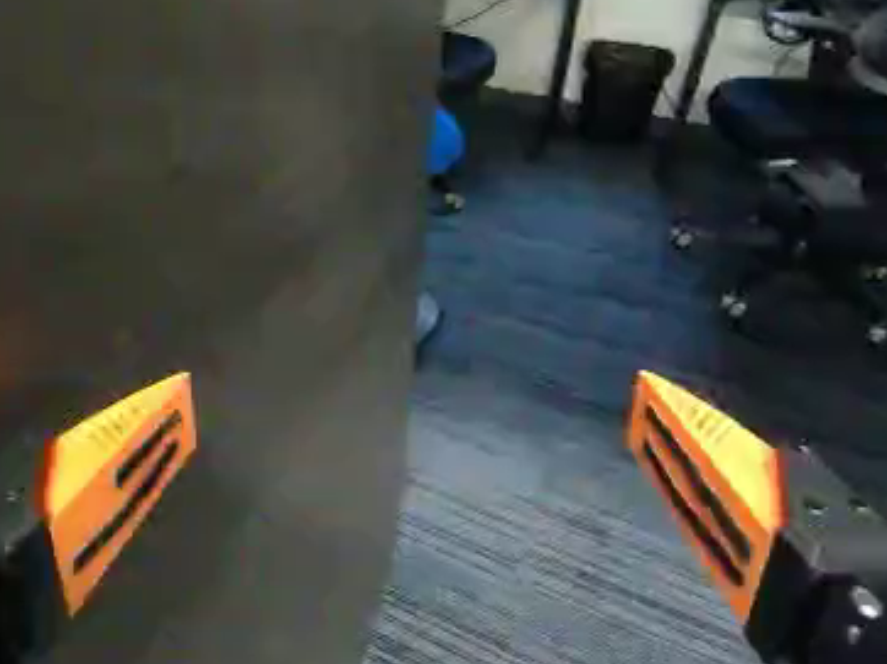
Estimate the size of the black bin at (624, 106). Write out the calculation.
True span ≈ 40.3 cm
Endpoints: (620, 141), (631, 46)
Apparent span = √((631 - 620)² + (141 - 46)²) = 96 px
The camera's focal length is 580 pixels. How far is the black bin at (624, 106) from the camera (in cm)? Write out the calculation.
Distance = focal length × true span / apparent span = 580 × 40.3 / 96 = 243.5 cm
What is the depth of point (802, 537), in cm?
11.2
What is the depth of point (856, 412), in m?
1.349
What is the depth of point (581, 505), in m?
1.124
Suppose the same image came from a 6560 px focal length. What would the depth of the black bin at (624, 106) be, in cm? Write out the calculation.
Distance = focal length × true span / apparent span = 6560 × 40.3 / 96 = 2753.8 cm
